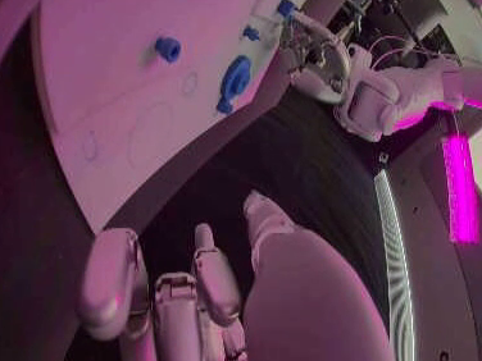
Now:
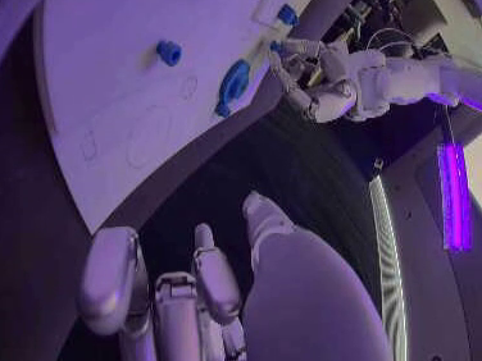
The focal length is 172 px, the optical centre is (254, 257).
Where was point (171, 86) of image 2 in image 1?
[171, 83]
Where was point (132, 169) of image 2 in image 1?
[134, 168]
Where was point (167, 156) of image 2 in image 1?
[169, 155]
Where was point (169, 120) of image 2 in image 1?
[170, 118]
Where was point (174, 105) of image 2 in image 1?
[175, 103]
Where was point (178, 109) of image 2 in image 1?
[179, 107]
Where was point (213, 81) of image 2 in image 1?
[214, 77]
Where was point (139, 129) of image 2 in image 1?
[139, 128]
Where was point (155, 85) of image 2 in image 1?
[155, 82]
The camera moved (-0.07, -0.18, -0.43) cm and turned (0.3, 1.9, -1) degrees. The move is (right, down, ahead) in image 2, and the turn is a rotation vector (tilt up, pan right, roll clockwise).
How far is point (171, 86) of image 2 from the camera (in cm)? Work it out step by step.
In image 1: (171, 83)
Lens distortion: too large to triangulate
Depth by eye ≈ 12.2 cm
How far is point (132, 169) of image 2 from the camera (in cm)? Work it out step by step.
In image 1: (134, 168)
Lens distortion: too large to triangulate
Depth by eye ≈ 15.0 cm
